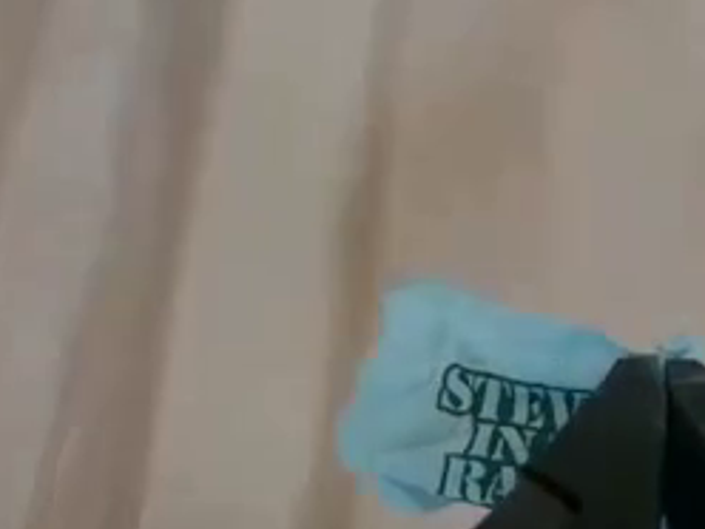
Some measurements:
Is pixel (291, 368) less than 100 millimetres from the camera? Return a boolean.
false
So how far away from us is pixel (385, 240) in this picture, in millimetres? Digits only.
252
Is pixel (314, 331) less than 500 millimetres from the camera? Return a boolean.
true
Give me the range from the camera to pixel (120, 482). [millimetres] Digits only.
235
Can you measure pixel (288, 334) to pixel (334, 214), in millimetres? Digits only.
34
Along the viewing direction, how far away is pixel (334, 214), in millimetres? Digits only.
255
